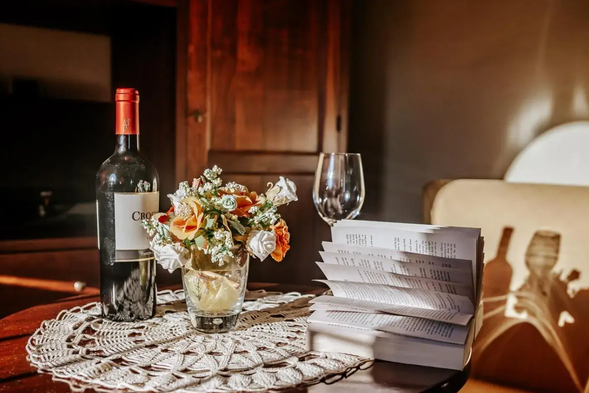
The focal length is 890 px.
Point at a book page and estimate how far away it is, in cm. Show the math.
Position in the image: (389, 308)
Edges: (310, 300), (470, 318)
Size in pixels = √((470 - 310)² + (318 - 300)²) = 161 px
Physical size ≈ 19.4 cm
Distance from the camera = focal length · physical size / size in pixels = 890 · 19.4 / 161 = 107.2 cm
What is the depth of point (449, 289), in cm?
103.6
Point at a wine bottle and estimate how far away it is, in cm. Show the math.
Position in the image: (126, 219)
Edges: (126, 87), (126, 320)
Size in pixels = 320 - 87 = 233 px
Physical size ≈ 29.1 cm
Distance from the camera = focal length · physical size / size in pixels = 890 · 29.1 / 233 = 111.2 cm
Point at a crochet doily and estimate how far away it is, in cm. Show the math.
Position in the image: (187, 351)
Edges: (28, 349), (368, 362)
Size in pixels = √((368 - 28)² + (362 - 349)²) = 340 px
Physical size ≈ 39.1 cm
Distance from the camera = focal length · physical size / size in pixels = 890 · 39.1 / 340 = 102.3 cm
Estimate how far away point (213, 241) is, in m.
1.050
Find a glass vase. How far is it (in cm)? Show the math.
Position in the image: (215, 290)
Edges: (207, 332), (227, 257)
Size in pixels = √((227 - 207)² + (332 - 257)²) = 78 px
Physical size ≈ 9.5 cm
Distance from the camera = focal length · physical size / size in pixels = 890 · 9.5 / 78 = 108.4 cm
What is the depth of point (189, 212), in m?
1.056
